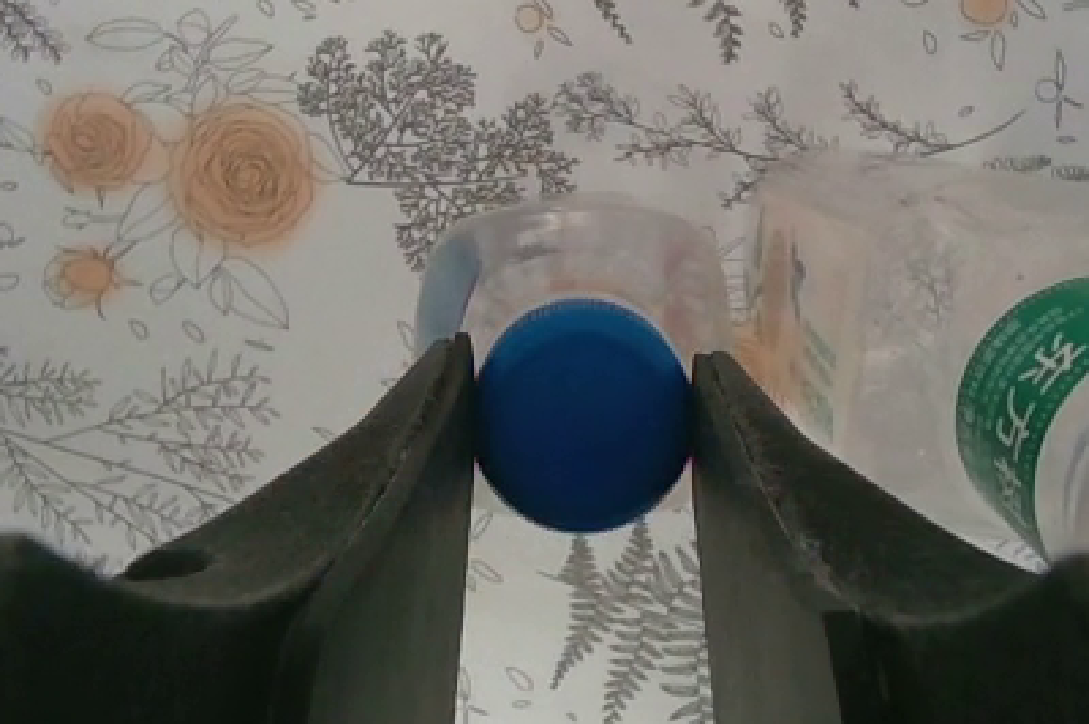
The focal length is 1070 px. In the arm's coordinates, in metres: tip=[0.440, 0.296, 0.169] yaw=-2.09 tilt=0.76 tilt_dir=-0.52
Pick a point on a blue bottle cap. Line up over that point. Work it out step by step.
Blue bottle cap: pixel (583, 412)
Spot straight below the gripper: (586, 367)
Gap right in the picture: about 0.000 m
Gap up in the picture: about -0.004 m
Picture right, in the arm's axes = (cos(yaw), sin(yaw)) = (cos(-2.09), sin(-2.09)) = (-0.496, -0.868)
Picture up, in the arm's axes = (-sin(yaw), cos(yaw)) = (0.868, -0.496)
Move = gap right * picture right + gap up * picture up = 0.000 * (-0.496, -0.868) + (-0.004) * (0.868, -0.496) = (-0.003, 0.002) m
New position = tip + move = (0.440, 0.296) + (-0.003, 0.002) = (0.437, 0.298) m
Length of the move = sqrt((-0.003)^2 + 0.002^2) = 0.004 m
Lined up before the move (within 0.02 m)? 0.004 < 0.02, so yes
